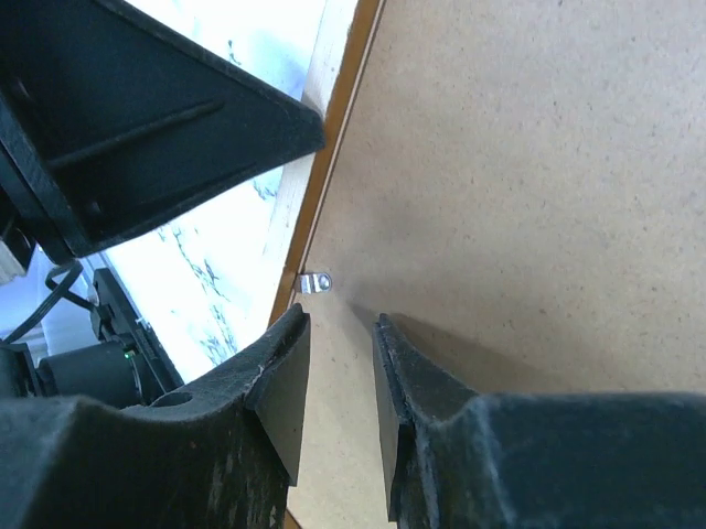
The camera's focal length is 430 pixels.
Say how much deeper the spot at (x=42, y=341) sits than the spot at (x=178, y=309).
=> 6.1 cm.
